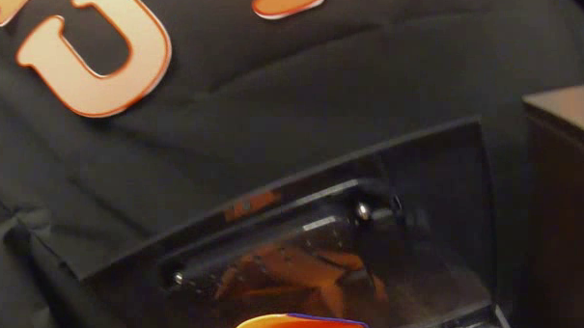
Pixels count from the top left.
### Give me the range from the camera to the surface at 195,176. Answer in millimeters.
521 millimeters

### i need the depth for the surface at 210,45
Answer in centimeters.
44.2 centimeters

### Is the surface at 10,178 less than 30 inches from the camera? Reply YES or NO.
YES

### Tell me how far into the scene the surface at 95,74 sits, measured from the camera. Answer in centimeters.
43.6 centimeters

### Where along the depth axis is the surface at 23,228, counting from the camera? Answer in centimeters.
43.4 centimeters

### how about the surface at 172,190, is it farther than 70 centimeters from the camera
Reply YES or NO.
NO

